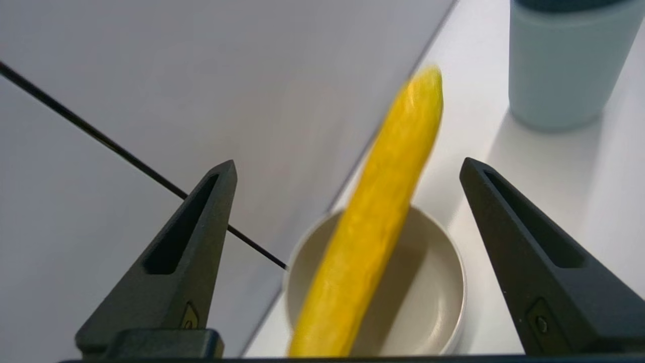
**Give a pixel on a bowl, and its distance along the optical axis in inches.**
column 434, row 282, 10.2 inches

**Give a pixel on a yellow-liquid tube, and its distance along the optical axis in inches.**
can't see any yellow-liquid tube

